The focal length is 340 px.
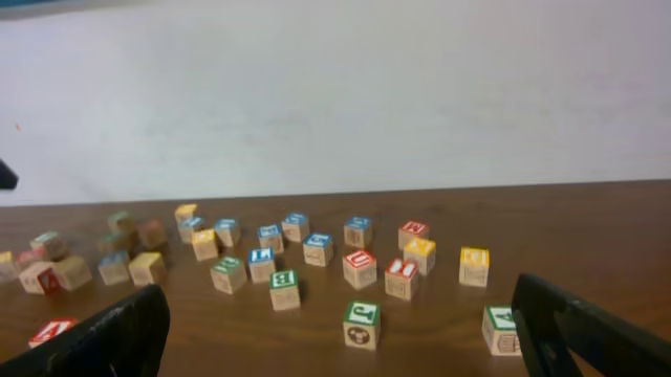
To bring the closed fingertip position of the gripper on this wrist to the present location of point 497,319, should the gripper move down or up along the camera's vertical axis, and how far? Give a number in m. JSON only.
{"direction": "down", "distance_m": 0.084}

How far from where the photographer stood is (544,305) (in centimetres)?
8.1

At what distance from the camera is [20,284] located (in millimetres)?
468

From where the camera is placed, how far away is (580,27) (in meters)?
0.507

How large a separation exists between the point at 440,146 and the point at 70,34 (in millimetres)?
669

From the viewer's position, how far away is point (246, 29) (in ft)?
1.811

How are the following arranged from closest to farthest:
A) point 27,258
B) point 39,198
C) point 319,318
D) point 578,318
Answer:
point 578,318 → point 319,318 → point 27,258 → point 39,198

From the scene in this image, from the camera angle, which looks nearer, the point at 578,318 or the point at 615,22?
the point at 578,318

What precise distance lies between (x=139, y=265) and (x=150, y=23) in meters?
0.400

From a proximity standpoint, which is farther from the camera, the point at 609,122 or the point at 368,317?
the point at 609,122

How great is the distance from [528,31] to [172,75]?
0.587 meters

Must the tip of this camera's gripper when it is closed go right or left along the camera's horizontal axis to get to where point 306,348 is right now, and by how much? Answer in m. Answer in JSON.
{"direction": "left", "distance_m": 0.024}

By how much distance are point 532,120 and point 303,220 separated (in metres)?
0.415

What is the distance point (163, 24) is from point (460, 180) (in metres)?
0.579

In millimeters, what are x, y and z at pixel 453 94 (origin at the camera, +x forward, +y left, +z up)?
(562, -201, 153)

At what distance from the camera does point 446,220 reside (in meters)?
0.522

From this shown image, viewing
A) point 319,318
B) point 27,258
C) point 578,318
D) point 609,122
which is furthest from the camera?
point 609,122

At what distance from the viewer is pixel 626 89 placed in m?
0.535

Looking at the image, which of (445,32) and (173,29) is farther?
(173,29)

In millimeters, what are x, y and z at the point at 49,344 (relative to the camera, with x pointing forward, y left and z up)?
(64, 54, -30)

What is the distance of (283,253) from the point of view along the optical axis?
1.562 feet

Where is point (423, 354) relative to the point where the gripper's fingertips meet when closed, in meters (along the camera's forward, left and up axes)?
(0.214, -0.083, -0.119)

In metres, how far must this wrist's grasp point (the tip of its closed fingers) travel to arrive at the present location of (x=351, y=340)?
0.254

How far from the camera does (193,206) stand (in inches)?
22.72

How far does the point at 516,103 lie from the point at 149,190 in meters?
0.702

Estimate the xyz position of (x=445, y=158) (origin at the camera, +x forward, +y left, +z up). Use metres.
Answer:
(0.606, -0.201, 0.050)

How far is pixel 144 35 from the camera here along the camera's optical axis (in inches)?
22.41
